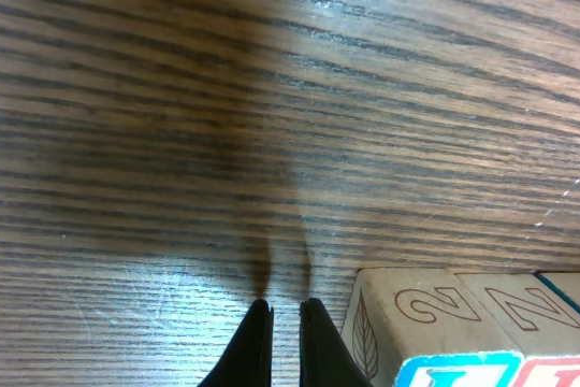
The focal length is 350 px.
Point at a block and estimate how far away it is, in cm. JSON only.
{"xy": [422, 333], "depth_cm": 8.0}
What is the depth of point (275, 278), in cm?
9.7
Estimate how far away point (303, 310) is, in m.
0.088
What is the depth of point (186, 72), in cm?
7.1
